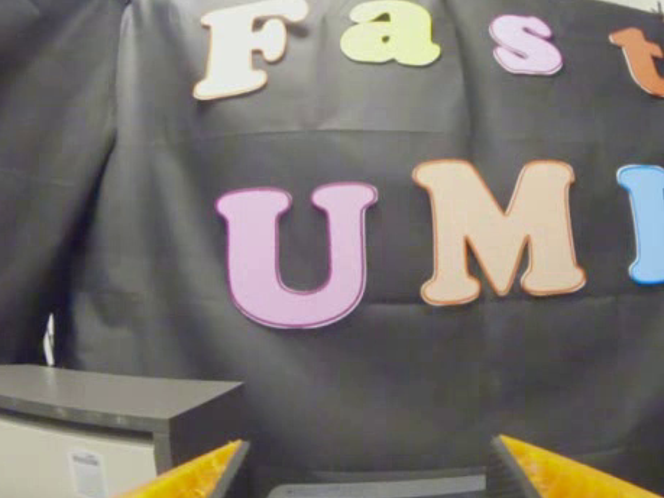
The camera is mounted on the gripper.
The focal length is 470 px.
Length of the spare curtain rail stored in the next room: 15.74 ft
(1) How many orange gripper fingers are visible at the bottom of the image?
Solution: There are two orange gripper fingers visible.
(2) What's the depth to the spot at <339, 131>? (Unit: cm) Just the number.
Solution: 99.6
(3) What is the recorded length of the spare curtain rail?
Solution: The spare curtain rail is recorded as 15.74 ft long.
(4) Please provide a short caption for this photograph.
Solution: Colourful letters on a black backdrop
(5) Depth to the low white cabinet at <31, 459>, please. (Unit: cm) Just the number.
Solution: 33.6
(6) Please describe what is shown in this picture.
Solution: The picture shows colourful cut-out letters attached to a black cloth backdrop, with a low cabinet at the lower left and two orange gripper fingers at the bottom edge.
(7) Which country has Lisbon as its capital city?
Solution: Lisbon is the capital city of Portugal.
